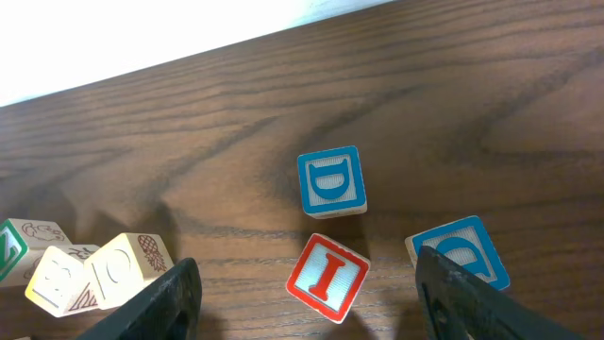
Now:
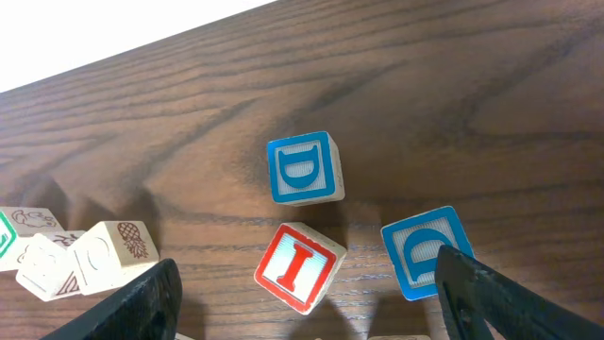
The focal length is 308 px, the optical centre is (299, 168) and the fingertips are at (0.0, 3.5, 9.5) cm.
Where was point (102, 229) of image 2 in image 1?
[123, 241]
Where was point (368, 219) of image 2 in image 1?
[390, 231]
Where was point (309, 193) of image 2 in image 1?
[339, 204]
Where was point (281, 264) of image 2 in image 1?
[313, 273]
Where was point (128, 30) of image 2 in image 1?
[151, 48]
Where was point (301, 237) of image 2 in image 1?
[333, 246]
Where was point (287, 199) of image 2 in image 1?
[317, 210]
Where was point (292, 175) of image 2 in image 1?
[322, 187]
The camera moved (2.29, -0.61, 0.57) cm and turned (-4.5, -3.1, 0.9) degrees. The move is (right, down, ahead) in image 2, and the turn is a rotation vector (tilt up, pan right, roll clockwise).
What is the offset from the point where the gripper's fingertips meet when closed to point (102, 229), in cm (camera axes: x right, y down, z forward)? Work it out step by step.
Match in image 1: (123, 241)
Lens distortion: small
Without the rotation = (123, 241) rotated by (4.5, 3.1, -0.9) degrees = (148, 217)
Shift in x = 148 - 102 = 46 px
Pixels from centre = 148 - 299 = -151 px
Depth = (focal length × move right - pixels from centre × move ahead) / shift = (308 × 2.29 - (-151) × 0.57) / 46 = (705.32 - (-86.07)) / 46 = 791.39 / 46 = 17.2 cm
Right of the camera = (x - centre x) × depth / focal length = (102 - 299) × 17.2 / 308 = -11.0 cm
Down from the camera = (y - centre y) × depth / focal length = (229 - 168) × 17.2 / 308 = 3.4 cm
From the fingertips = (right, down, depth) - fingertips = (-11.0, 3.4, 17.2) - (0.0, 3.5, 9.5) = (-11.0, -0.1, 7.7) cm
If I closed now, would that point be between the fingertips? no
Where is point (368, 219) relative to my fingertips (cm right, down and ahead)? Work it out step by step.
Match in image 1: (390, 231)
Lens distortion: small
Without the rotation = (390, 231) rotated by (4.5, 3.1, -0.9) degrees = (408, 205)
Shift in x = 408 - 368 = 40 px
Pixels from centre = 408 - 299 = 109 px
Depth = (focal length × move right - pixels from centre × move ahead) / shift = (308 × 2.29 - 109 × 0.57) / 40 = (705.32 - 62.13) / 40 = 643.19 / 40 = 16.1 cm
Right of the camera = (x - centre x) × depth / focal length = (368 - 299) × 16.1 / 308 = 3.6 cm
Down from the camera = (y - centre y) × depth / focal length = (219 - 168) × 16.1 / 308 = 2.7 cm
From the fingertips = (right, down, depth) - fingertips = (3.6, 2.7, 16.1) - (0.0, 3.5, 9.5) = (3.6, -0.8, 6.6) cm
If I closed now, would that point be between the fingertips? no
